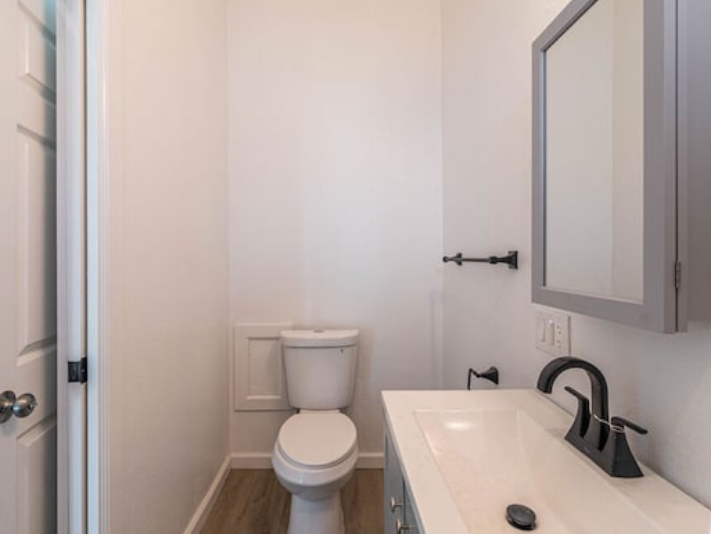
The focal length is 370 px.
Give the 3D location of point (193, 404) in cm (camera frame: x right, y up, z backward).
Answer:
(-72, -60, -158)

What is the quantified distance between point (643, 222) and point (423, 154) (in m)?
1.58

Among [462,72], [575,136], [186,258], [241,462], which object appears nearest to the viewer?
[575,136]

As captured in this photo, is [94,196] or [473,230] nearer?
[94,196]

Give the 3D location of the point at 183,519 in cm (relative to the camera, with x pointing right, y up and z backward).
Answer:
(-71, -103, -149)

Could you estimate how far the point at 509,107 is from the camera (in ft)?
4.27

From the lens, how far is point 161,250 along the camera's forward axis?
129 cm

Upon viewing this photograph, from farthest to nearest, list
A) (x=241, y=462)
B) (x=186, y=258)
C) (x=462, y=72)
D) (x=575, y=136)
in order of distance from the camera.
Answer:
(x=241, y=462) > (x=462, y=72) > (x=186, y=258) > (x=575, y=136)

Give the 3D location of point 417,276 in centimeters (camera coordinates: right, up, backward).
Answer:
(35, -5, -215)

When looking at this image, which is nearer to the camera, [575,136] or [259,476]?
[575,136]

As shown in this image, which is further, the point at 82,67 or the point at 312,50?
the point at 312,50

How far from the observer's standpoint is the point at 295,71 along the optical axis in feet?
6.77

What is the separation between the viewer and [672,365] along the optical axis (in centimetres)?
71

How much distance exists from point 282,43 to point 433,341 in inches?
75.9

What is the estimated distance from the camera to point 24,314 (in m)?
0.86

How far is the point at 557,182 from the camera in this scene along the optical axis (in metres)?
0.96

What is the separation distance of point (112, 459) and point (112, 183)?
30.8 inches

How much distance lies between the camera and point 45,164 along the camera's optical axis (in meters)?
0.94

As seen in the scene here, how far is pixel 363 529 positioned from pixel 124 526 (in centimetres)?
105

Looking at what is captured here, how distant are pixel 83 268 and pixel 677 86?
4.38 feet

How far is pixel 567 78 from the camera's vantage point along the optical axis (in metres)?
0.92

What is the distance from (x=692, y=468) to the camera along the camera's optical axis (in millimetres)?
685

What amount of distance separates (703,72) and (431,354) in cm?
177
